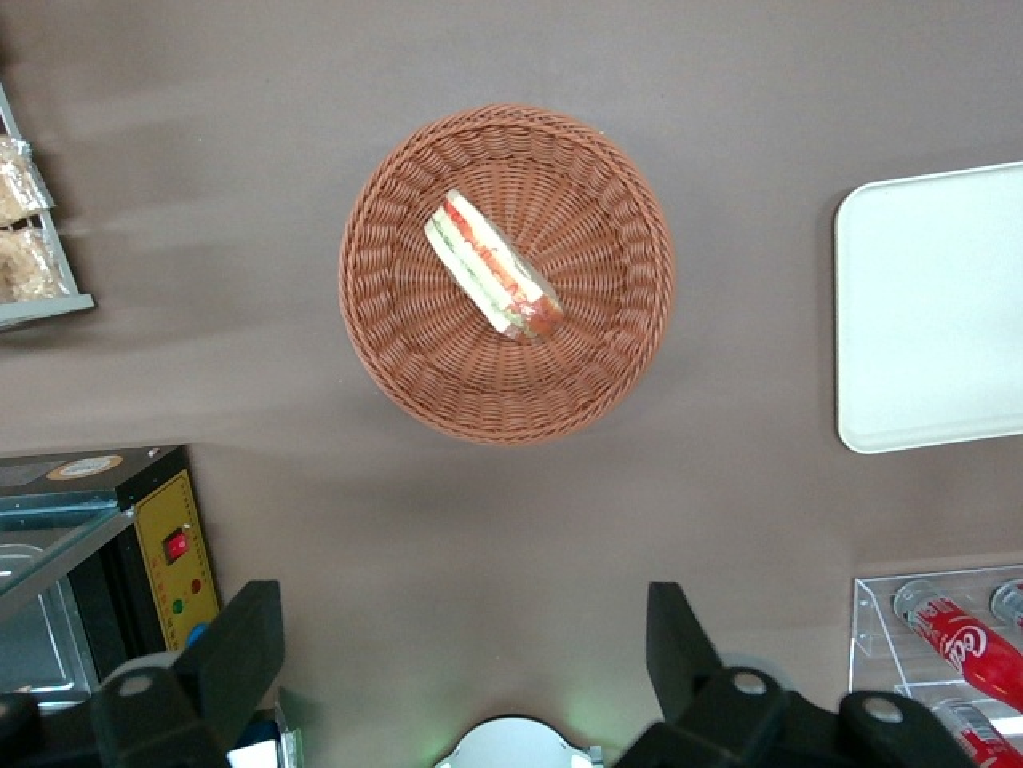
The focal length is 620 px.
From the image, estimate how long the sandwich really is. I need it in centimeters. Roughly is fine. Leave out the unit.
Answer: 15
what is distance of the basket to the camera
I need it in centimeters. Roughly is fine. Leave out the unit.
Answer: 59
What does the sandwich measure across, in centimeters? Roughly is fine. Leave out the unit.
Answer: 5
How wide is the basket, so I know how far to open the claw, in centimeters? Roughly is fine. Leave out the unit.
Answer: 29
